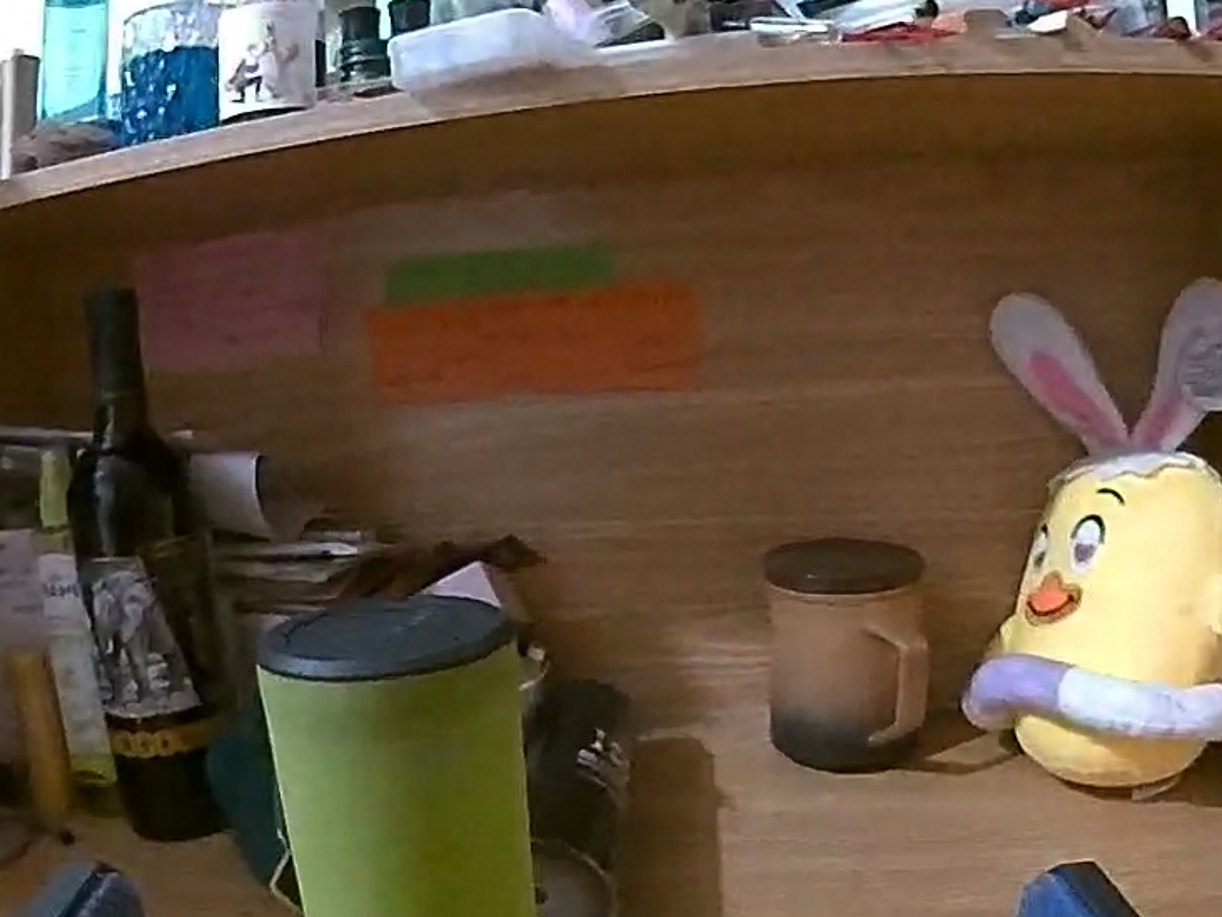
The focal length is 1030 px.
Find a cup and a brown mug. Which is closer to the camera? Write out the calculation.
Cup: pixel (421, 911), depth ≈ 24.3 cm
Brown mug: pixel (842, 653), depth ≈ 54.1 cm
Compare the depths: 24.3 < 54.1
Answer: cup
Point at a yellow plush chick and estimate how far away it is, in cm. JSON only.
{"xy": [1126, 645], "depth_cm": 44.9}
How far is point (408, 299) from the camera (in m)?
0.635
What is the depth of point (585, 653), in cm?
67.4
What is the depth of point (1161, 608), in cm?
44.2
